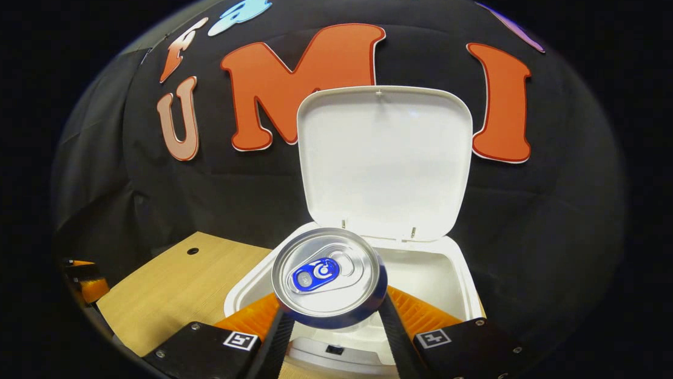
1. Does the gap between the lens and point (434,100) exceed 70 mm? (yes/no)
Yes
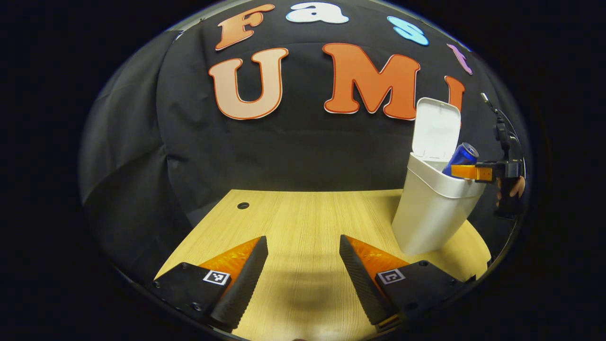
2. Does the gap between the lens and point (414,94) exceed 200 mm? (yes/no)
Yes
